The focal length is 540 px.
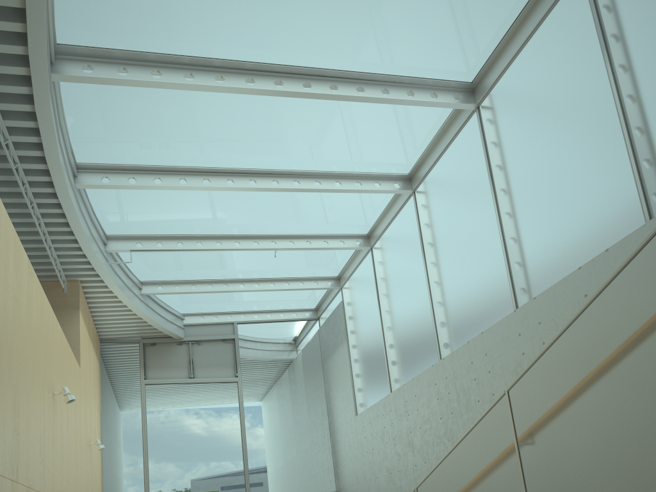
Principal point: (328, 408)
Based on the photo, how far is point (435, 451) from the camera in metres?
7.51

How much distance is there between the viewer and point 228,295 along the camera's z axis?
11.1 meters

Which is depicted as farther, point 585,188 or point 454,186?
point 454,186

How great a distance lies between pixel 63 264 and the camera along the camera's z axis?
783 centimetres

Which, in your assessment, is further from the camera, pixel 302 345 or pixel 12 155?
pixel 302 345

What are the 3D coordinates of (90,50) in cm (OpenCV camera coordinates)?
(-216, -327, 496)

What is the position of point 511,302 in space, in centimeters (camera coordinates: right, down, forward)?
(197, -114, 585)

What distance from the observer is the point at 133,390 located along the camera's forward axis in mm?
11111

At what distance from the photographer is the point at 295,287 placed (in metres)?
10.8

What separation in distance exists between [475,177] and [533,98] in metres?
1.11

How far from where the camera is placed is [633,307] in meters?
2.49

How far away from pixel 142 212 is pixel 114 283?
54.3 inches

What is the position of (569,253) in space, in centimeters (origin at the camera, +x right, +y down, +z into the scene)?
(222, -143, 500)

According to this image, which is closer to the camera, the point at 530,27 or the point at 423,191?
the point at 530,27

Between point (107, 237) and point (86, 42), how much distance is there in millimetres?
3537

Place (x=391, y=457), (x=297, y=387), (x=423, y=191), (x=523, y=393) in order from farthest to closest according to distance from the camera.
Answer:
(x=297, y=387)
(x=391, y=457)
(x=423, y=191)
(x=523, y=393)

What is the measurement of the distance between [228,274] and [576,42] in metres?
6.72

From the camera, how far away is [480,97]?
619 cm

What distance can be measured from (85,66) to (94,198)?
2343 millimetres

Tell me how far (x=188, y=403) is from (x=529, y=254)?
7.79m

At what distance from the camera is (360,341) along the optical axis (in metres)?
10.2

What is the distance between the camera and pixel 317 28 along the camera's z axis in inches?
202

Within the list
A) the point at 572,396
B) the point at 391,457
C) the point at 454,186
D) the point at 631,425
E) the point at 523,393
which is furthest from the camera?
the point at 391,457
